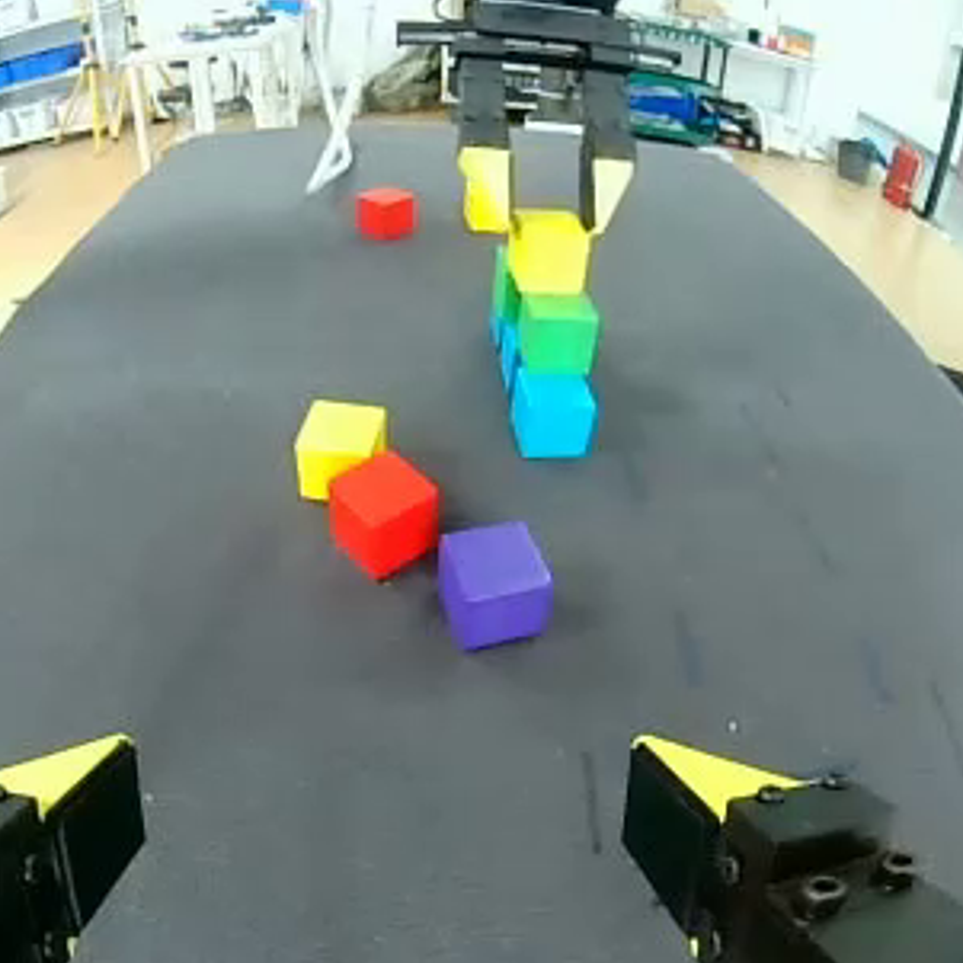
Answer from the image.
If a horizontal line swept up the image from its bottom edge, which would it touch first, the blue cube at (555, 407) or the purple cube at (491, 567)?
the purple cube

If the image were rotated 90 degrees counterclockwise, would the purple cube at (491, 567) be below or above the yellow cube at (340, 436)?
above

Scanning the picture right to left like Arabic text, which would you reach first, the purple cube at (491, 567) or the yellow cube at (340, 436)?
the purple cube

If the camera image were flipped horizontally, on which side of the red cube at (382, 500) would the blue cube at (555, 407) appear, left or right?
left

